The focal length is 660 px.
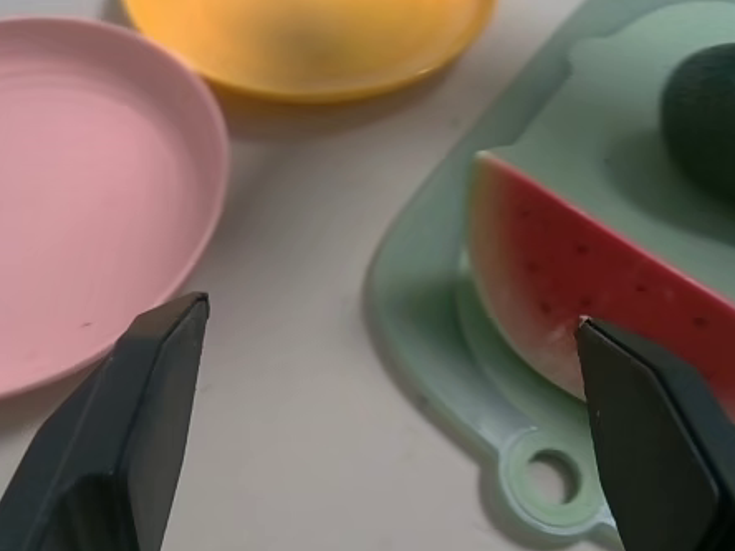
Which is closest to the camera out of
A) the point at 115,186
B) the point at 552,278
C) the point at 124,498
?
the point at 124,498

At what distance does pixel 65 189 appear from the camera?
0.911 ft

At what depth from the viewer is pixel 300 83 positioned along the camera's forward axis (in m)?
0.313

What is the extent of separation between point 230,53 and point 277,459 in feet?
0.679

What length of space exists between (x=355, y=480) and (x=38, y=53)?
0.246m

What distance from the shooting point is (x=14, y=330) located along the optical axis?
0.780 ft

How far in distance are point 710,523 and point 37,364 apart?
0.219m

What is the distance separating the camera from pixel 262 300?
25.6 cm

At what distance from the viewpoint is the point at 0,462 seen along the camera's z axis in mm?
219

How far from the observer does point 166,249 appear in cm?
25.8

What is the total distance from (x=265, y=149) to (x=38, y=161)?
10.1 cm

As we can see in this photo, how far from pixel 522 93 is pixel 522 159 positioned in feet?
0.147

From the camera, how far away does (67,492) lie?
73 millimetres

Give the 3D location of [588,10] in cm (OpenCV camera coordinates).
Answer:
(12.0, -14.5, 36.5)

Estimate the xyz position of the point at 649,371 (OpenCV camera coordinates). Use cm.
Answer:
(4.3, 1.5, 10.1)

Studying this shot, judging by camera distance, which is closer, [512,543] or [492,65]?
[512,543]

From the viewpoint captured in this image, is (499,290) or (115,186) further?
(115,186)

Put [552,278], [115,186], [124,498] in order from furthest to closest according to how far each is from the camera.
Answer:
[115,186] > [552,278] > [124,498]

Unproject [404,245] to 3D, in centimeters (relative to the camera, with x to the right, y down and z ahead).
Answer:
(1.5, -1.2, 27.1)

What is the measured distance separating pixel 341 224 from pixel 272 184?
0.037 meters

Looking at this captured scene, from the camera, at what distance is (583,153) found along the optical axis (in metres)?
0.307

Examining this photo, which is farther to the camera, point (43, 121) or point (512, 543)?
point (43, 121)

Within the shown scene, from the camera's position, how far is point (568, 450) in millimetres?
217
